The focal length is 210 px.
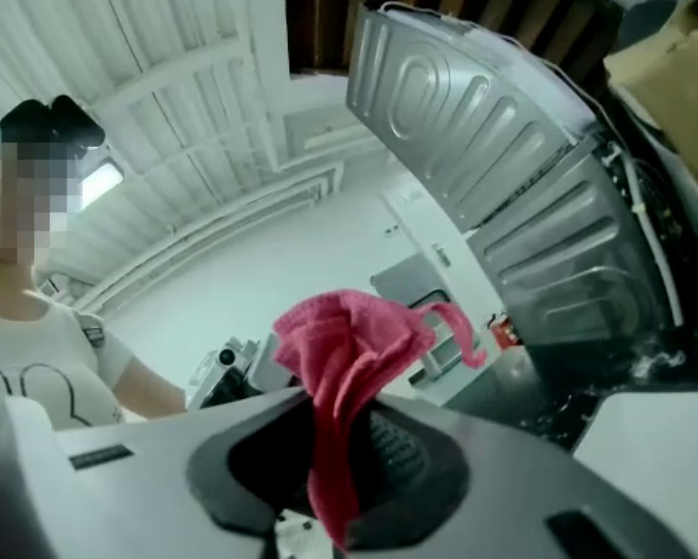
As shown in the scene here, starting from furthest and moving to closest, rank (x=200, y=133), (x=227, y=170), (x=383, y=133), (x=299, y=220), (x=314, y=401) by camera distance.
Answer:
1. (x=299, y=220)
2. (x=227, y=170)
3. (x=200, y=133)
4. (x=383, y=133)
5. (x=314, y=401)

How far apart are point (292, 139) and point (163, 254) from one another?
5.354 ft

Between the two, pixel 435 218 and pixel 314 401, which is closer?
pixel 314 401

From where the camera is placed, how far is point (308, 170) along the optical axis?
1.934 m

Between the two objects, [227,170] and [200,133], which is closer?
[200,133]

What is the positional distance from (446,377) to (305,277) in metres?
1.584

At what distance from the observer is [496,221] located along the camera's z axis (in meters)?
0.583

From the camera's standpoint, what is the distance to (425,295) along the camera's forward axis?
1.977m

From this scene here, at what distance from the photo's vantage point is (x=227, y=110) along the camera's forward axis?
4.074ft

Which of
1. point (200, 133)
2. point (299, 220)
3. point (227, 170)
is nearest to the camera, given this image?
point (200, 133)

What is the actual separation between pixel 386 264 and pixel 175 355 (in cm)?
234.5

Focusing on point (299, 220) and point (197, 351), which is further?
point (299, 220)

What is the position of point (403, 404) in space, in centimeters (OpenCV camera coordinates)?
(2.4, 5.3, 8.4)

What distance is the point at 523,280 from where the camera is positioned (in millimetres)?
581

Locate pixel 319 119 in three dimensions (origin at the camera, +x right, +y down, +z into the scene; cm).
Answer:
(-24.8, -146.4, 169.1)

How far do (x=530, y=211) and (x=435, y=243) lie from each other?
1972 mm

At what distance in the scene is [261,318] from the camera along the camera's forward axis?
191.6 cm

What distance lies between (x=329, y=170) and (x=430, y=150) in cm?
167.3

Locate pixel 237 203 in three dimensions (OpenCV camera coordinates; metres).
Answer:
(-0.997, -0.692, 1.734)

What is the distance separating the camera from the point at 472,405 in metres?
0.349

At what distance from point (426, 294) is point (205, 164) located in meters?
2.331

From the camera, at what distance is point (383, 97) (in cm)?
67.3

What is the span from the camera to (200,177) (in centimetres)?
159.9
